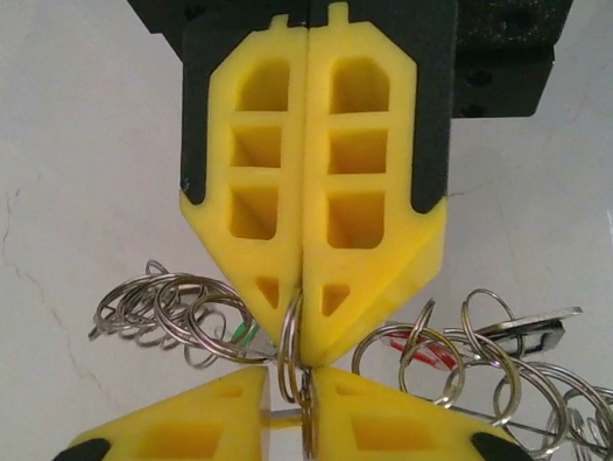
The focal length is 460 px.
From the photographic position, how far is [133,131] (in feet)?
1.237

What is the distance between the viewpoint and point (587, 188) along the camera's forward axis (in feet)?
0.868

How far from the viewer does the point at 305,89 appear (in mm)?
84

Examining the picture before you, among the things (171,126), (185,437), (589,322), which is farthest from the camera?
(171,126)

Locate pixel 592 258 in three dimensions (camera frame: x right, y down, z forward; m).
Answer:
(0.152, 0.015, 0.250)

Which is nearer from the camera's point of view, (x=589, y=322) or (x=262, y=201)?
(x=262, y=201)

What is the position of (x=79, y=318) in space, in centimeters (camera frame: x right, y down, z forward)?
(-16.2, 6.3, 32.0)

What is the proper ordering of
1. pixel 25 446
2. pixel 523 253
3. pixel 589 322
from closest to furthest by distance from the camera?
pixel 589 322, pixel 523 253, pixel 25 446

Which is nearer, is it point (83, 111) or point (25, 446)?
point (25, 446)

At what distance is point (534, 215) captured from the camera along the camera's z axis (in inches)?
10.48

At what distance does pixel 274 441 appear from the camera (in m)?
0.255

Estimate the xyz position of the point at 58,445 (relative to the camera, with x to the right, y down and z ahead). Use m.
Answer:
(-0.159, 0.138, 0.287)

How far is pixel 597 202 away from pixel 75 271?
1.140 ft

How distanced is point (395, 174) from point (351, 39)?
0.084 ft

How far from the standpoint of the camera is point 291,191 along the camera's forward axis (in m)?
0.085

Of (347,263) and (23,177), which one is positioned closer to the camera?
(347,263)

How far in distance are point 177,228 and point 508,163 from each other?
0.223 metres

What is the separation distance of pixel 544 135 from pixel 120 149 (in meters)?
0.313

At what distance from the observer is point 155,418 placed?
0.070 meters

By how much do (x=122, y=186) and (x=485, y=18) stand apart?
31.4cm

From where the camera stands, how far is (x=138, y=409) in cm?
28.3

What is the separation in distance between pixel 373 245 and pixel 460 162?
21.5 centimetres

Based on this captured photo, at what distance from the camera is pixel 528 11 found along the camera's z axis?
4.02 inches
